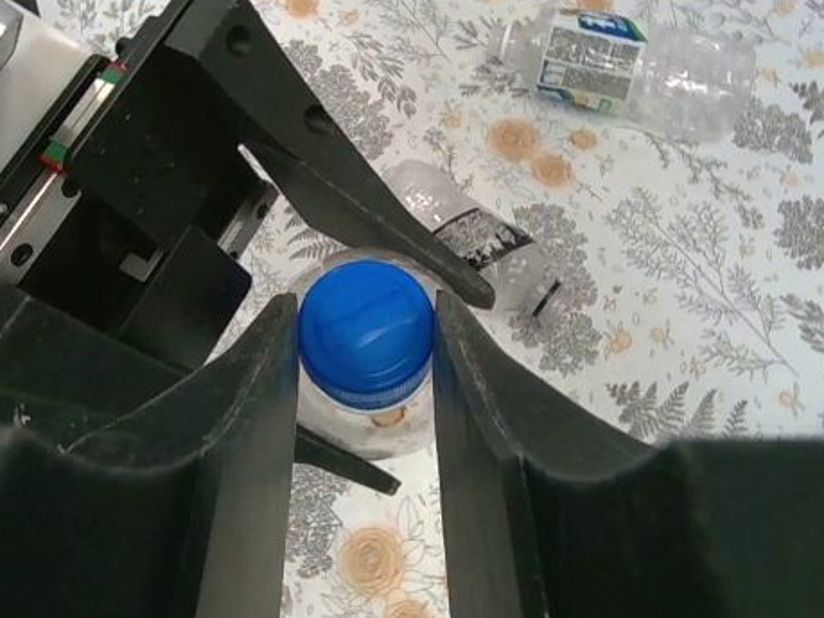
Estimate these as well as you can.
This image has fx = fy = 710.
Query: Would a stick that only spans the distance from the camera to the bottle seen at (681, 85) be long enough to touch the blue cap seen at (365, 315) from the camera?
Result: yes
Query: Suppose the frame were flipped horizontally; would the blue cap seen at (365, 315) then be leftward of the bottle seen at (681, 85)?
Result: no
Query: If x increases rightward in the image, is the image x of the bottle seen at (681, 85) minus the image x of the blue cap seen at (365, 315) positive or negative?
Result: positive
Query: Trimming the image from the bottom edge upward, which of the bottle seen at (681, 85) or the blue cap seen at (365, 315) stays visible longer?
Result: the bottle
